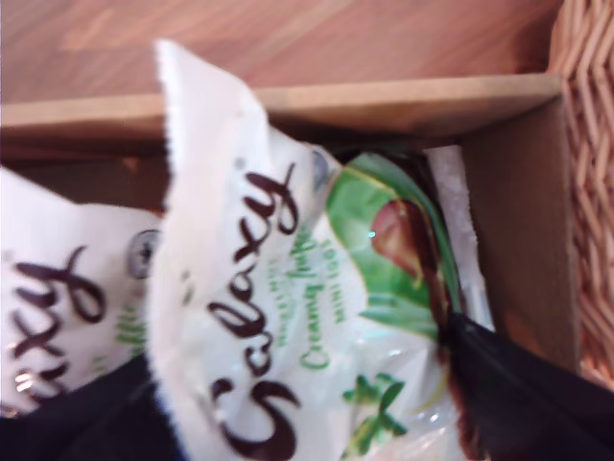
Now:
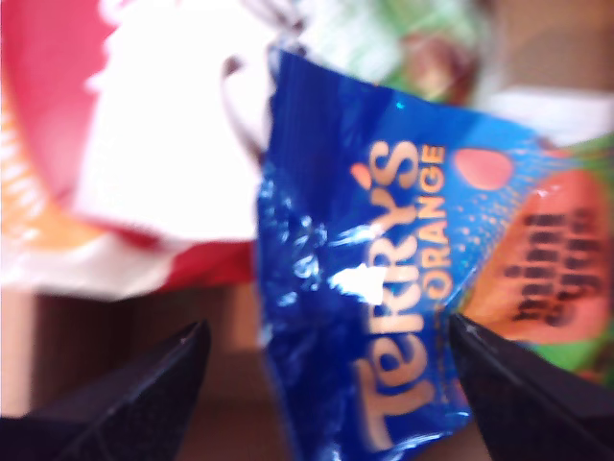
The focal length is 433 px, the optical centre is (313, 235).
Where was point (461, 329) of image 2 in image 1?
on the gripper
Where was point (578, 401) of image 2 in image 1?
on the gripper
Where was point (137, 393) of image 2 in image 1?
on the gripper
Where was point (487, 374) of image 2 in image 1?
on the gripper
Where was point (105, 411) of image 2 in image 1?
on the gripper
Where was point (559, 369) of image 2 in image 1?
on the gripper
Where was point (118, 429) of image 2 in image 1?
on the gripper
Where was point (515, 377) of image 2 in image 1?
on the gripper
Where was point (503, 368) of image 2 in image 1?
on the gripper
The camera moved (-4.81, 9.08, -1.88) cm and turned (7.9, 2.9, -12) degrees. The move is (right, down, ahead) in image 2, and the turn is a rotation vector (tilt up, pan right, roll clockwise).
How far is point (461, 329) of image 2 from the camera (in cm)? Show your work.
Match in image 1: it moves with the camera, so can't triangulate
Depth: about 12.1 cm
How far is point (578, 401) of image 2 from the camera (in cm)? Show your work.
Match in image 1: it moves with the camera, so can't triangulate
Depth: about 8.1 cm
